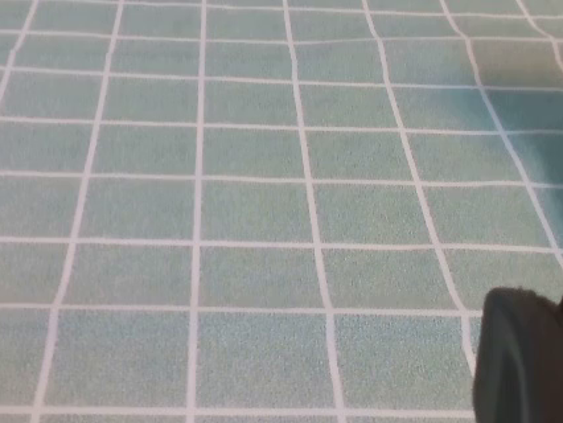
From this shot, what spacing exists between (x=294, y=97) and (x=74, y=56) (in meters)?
0.119

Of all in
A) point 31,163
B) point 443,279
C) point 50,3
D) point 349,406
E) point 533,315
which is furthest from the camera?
point 50,3

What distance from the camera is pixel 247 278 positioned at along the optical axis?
0.998 feet

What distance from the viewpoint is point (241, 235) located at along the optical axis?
321 mm

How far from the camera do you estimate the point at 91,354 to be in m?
0.272

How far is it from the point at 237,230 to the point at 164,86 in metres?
0.111

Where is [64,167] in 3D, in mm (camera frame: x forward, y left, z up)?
(345, 95, 19)

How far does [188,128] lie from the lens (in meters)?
0.373

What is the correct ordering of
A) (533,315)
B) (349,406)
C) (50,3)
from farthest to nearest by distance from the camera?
1. (50,3)
2. (349,406)
3. (533,315)

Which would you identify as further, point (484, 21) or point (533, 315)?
point (484, 21)

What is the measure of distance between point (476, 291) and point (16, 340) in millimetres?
169

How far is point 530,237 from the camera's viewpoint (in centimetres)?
33.3

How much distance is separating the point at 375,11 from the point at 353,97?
0.097 m

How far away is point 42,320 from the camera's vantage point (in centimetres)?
28.1

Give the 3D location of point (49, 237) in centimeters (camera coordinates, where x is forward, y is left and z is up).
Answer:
(31.2, 9.2, -1.0)

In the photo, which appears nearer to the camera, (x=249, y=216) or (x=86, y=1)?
(x=249, y=216)

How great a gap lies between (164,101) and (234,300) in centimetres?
13.5

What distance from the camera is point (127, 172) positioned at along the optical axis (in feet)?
1.134

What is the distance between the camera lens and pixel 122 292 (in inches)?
11.55

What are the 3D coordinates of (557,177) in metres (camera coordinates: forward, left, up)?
(0.364, -0.123, 0.015)

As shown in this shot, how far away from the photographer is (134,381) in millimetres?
266

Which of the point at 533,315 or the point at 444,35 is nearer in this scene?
the point at 533,315

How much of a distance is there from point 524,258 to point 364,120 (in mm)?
105
